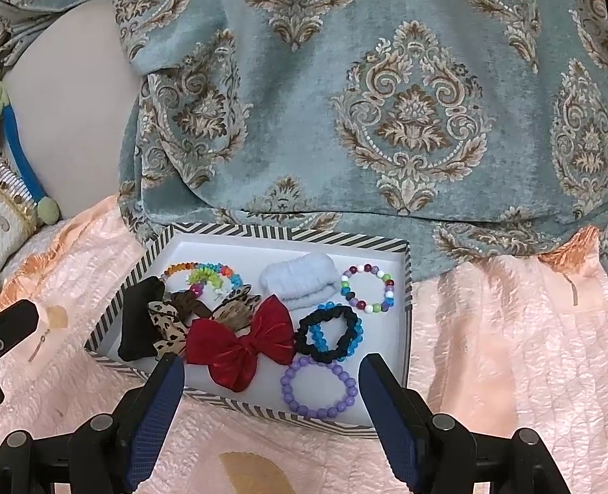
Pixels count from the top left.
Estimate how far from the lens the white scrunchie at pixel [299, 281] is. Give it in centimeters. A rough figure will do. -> 33 cm from the camera.
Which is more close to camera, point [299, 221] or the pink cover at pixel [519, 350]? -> Looks like the pink cover at pixel [519, 350].
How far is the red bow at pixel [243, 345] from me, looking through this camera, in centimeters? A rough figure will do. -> Estimated at 29 cm.
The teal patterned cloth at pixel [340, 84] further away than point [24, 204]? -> no
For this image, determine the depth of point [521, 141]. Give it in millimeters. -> Roughly 326 mm.
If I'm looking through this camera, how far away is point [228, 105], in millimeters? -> That's 424 mm.
